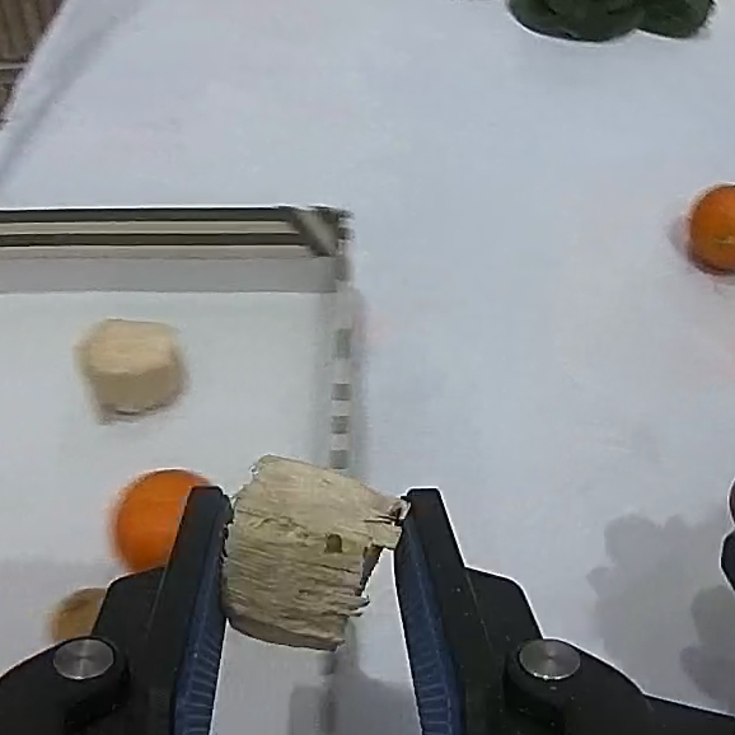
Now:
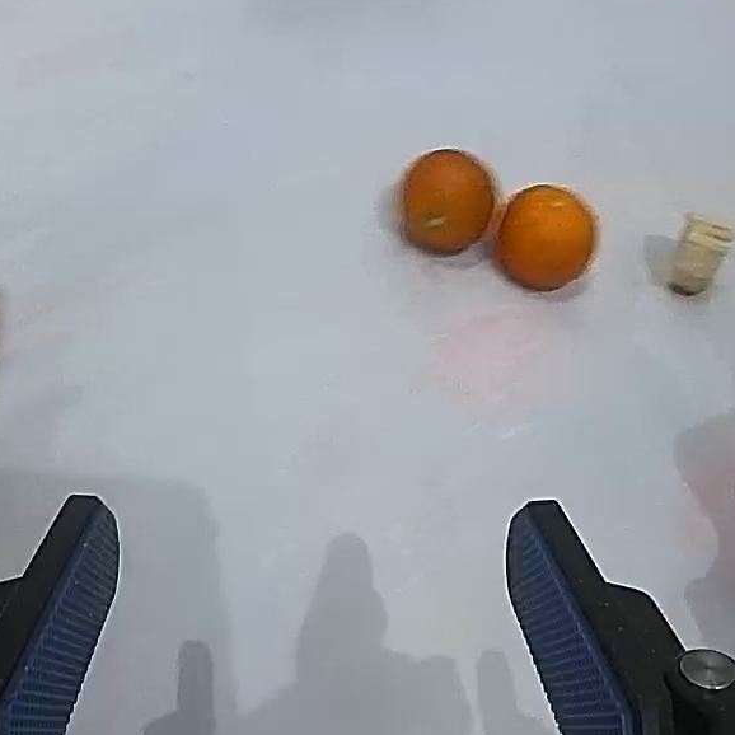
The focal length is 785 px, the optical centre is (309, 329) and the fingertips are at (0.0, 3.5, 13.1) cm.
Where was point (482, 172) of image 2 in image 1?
out of view
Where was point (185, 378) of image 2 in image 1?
[532, 370]
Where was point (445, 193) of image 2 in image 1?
[732, 219]
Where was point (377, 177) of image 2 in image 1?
[660, 209]
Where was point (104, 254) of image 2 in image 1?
[447, 267]
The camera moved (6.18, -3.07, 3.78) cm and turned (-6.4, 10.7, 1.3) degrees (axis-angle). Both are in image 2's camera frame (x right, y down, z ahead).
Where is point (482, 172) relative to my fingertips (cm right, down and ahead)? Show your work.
Match in image 1: out of view, so can't triangulate
Estimated depth ≈ 24.1 cm
Right of the camera ≈ 5.5 cm
Down from the camera ≈ -5.0 cm
Offset = (right, down, depth) - fingertips = (5.5, -5.0, 24.1) - (0.0, 3.5, 13.1) = (5.5, -8.5, 11.0) cm
Between the fingers? no
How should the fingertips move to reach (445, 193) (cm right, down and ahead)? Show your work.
Match in image 1: (732, 219)
Lens distortion: too large to triangulate
Estimated depth ≈ 23.7 cm
Right of the camera = (x - centre x) · depth / focal length = (445 - 309) · 23.7 / 785 = 4.1 cm
Down from the camera = (y - centre y) · depth / focal length = (193 - 329) · 23.7 / 785 = -4.1 cm
Offset = (right, down, depth) - fingertips = (4.1, -4.1, 23.7) - (0.0, 3.5, 13.1) = (4.1, -7.6, 10.6) cm
Between the fingers? no
